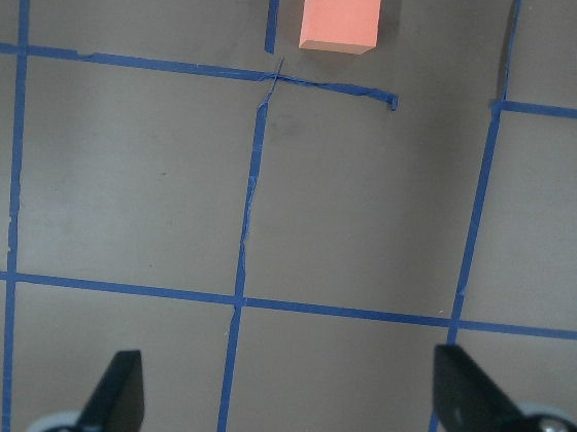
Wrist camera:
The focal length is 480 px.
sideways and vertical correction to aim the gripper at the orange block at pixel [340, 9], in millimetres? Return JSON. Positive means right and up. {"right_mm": 64, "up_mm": 184}
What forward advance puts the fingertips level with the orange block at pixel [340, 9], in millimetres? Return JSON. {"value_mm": 275}
